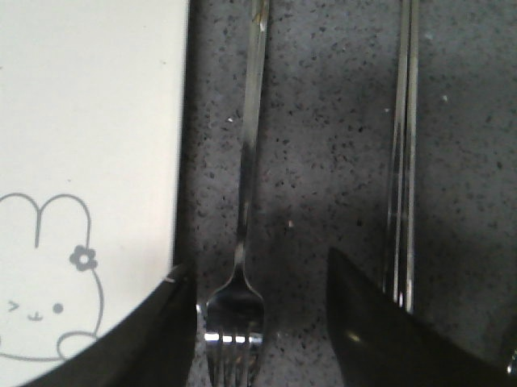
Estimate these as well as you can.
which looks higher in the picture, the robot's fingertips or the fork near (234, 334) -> The robot's fingertips.
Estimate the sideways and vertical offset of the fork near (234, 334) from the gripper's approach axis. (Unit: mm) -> 12 mm left, then 44 mm down.
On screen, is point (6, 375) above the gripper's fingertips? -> No.
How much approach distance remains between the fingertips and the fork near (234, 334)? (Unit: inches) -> 1.3 in.
